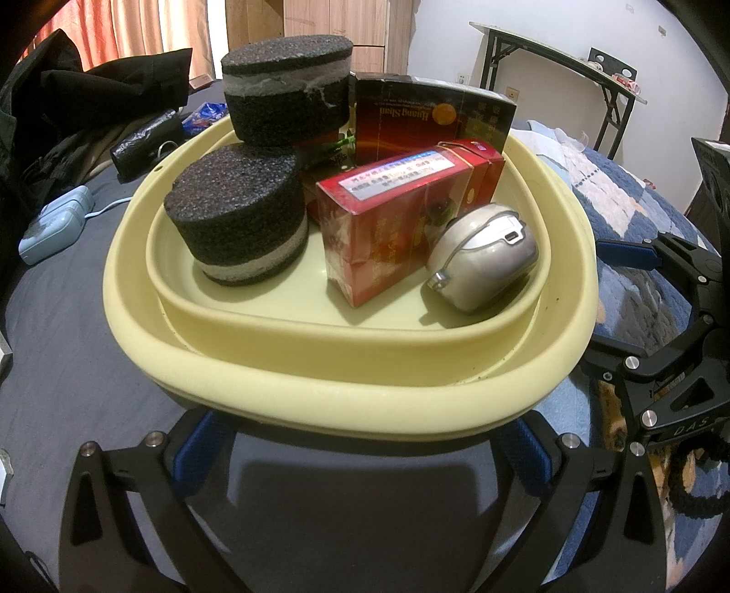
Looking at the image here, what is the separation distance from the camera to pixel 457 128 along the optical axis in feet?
0.363

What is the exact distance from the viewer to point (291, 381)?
0.062 m

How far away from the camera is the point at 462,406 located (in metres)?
0.060

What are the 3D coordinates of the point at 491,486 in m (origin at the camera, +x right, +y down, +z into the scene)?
(0.054, 0.076, 0.089)

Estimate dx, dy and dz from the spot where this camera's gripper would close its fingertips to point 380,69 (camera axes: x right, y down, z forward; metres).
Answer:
(0.104, -1.334, 1.033)

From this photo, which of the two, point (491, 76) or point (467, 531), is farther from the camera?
point (491, 76)

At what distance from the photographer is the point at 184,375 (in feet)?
0.213

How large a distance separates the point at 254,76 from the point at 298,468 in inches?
6.30

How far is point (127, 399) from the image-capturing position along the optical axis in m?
0.100

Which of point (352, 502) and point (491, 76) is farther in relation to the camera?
point (491, 76)

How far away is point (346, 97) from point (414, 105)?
32 mm

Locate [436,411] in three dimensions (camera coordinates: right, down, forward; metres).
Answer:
(0.017, 0.025, 0.060)

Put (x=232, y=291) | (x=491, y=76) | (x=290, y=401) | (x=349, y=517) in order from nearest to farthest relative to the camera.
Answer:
1. (x=290, y=401)
2. (x=349, y=517)
3. (x=232, y=291)
4. (x=491, y=76)

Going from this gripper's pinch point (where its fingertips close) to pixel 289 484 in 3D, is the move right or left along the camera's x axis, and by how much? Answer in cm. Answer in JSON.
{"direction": "left", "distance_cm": 2.8}

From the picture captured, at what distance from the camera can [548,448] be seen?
6.7 cm

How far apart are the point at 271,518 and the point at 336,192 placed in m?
0.124

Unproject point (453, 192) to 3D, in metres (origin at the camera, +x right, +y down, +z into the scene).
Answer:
(0.036, -0.044, 0.102)

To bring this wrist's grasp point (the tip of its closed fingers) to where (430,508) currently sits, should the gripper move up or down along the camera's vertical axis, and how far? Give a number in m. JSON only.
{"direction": "down", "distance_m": 0.047}

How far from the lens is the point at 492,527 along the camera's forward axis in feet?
0.260

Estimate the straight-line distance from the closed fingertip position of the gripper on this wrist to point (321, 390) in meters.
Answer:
0.071

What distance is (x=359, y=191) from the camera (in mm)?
86

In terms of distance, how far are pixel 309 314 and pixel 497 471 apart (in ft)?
0.351

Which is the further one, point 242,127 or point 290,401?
point 242,127

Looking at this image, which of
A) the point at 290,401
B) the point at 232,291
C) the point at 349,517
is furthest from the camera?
the point at 232,291

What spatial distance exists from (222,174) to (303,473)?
0.423 feet

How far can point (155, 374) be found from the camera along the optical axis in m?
0.066

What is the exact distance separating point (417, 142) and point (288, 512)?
0.172 metres
